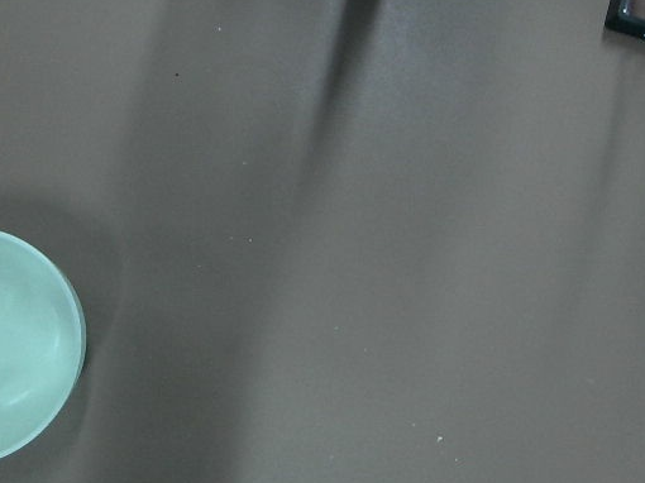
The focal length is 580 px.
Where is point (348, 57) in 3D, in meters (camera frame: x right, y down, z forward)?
(0.018, -0.129, 0.410)

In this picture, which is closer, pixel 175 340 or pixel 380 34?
pixel 175 340

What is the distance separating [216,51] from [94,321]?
20.3 cm

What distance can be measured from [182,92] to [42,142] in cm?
10.0

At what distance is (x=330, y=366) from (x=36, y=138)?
0.827ft

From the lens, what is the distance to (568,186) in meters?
0.410

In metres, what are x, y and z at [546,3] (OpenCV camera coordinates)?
(0.161, -0.171, 0.421)

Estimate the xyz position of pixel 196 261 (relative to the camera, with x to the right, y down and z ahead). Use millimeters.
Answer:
(-85, 13, 393)

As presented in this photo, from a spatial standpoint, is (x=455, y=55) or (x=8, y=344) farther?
(x=455, y=55)

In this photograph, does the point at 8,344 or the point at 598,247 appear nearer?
the point at 8,344

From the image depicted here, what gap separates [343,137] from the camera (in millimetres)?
405

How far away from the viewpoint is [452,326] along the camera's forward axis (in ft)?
1.303

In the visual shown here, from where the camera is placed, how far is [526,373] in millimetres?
397

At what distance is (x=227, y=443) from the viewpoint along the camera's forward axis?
0.383 meters

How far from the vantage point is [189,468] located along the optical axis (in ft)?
1.247

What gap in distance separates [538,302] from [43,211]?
13.42 inches

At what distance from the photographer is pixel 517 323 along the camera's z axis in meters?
0.400

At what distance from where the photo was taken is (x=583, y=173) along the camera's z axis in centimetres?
41.1

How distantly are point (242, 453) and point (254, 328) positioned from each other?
8.2 centimetres

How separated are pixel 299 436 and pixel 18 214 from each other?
240mm

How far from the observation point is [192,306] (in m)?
0.390
